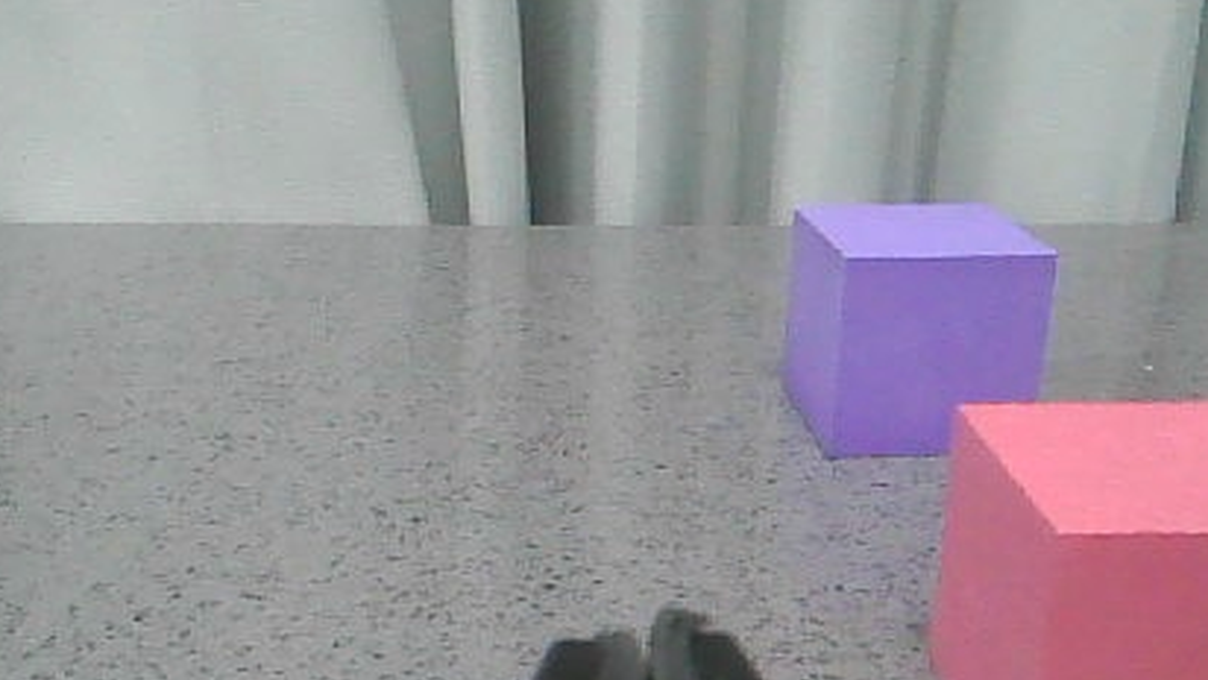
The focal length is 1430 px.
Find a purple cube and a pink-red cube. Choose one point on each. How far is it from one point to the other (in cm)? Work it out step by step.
Purple cube: pixel (919, 312), depth ≈ 39.8 cm
Pink-red cube: pixel (1159, 619), depth ≈ 24.3 cm
Difference in the image plane ≈ 6.2 cm
Depth difference = 39.8 - 24.3 = 15.5 cm
Straight-line distance = √(difference in the image plane² + depth difference²) = √(6.2² + 15.5²) = 16.7 cm
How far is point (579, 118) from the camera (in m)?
0.670
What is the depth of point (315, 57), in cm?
62.4
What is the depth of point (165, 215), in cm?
64.3
